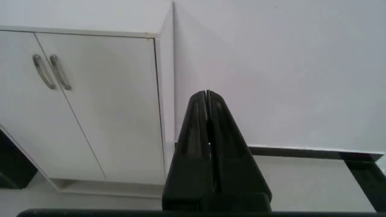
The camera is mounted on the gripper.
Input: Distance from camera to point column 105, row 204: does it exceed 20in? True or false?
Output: True
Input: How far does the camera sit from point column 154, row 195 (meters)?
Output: 0.990m
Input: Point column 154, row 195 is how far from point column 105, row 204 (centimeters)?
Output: 23.4cm
